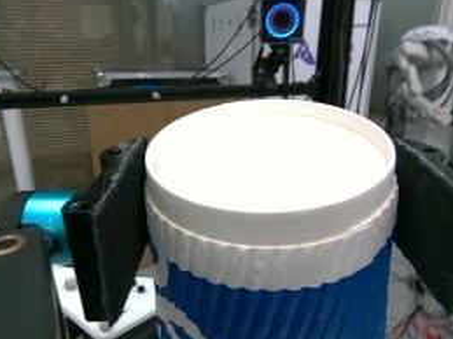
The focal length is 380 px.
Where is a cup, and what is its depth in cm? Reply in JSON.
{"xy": [273, 266], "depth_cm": 7.9}
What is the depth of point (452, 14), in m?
3.23
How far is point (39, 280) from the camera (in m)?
0.06
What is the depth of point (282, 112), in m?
0.13
